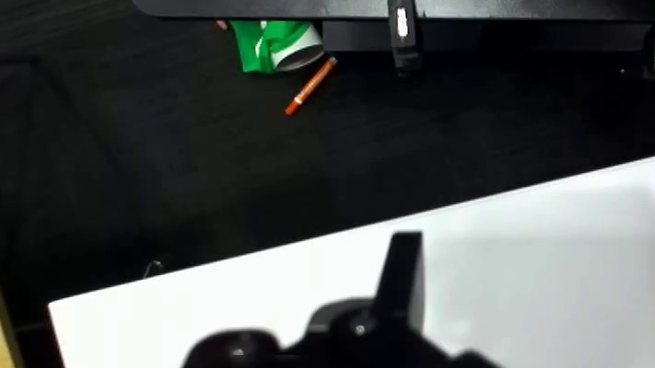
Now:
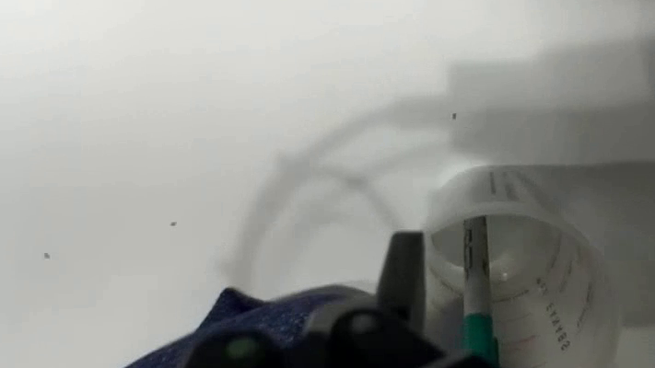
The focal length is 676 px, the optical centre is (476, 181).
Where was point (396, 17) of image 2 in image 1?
[617, 321]
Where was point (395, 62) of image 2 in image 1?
[619, 348]
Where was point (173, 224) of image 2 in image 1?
out of view
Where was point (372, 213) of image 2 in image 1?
out of view
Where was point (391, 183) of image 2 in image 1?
out of view
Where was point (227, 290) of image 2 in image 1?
out of view
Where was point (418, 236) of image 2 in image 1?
on the gripper
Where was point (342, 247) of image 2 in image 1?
out of view
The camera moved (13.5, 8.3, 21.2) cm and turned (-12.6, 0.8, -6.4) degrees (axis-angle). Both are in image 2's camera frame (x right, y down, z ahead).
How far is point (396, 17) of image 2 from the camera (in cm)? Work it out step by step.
Same point in image 1: (617, 321)
Lens distortion: small
Without the rotation = (617, 321) rotated by (12.6, -0.8, 6.4) degrees = (596, 184)
Shift in x = 596 - 396 = 200 px
Pixels from centre = 596 - 476 = 120 px
Depth = (focal length * move right - pixels from centre * move ahead) / shift = (676 * 13.5 - 120 * 21.2) / 200 = (9126 - 2544) / 200 = 6582 / 200 = 32.9 cm
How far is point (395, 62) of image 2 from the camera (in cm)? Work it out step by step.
Same point in image 1: (619, 348)
Lens distortion: small
Without the rotation = (619, 348) rotated by (12.6, -0.8, 6.4) degrees = (594, 210)
Shift in x = 594 - 395 = 199 px
Pixels from centre = 594 - 476 = 118 px
Depth = (focal length * move right - pixels from centre * move ahead) / shift = (676 * 13.5 - 118 * 21.2) / 199 = (9126 - 2501.6) / 199 = 6624.4 / 199 = 33.3 cm
